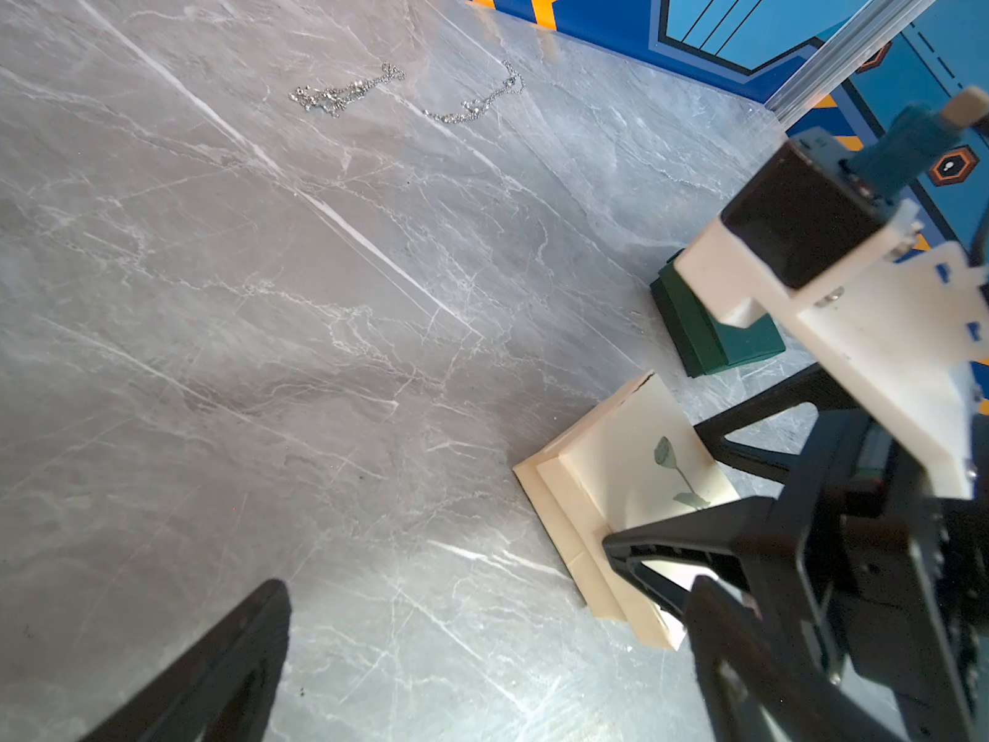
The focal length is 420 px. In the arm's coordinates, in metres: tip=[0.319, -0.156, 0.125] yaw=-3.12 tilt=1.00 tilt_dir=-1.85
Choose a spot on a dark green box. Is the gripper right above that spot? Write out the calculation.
Dark green box: at (716, 346)
Where the gripper would land: (385, 593)
Gap right in the image ≈ 0.214 m
Gap up in the image ≈ 0.147 m
Image right, in the arm's axes = (cos(yaw), sin(yaw)) = (cos(-3.12), sin(-3.12)) = (-1.000, -0.022)
Image up, in the arm's axes = (-sin(yaw), cos(yaw)) = (0.022, -1.000)
Move = gap right × image right + gap up × image up = 0.214 × (-1.000, -0.022) + 0.147 × (0.022, -1.000) = (-0.211, -0.152) m
New position = tip + move = (0.319, -0.156) + (-0.211, -0.152) = (0.108, -0.308) m
Distance to move = √((-0.211)² + (-0.152)²) = 0.260 m
Lined up (within 0.02 m)? 0.260 ≥ 0.02, so no
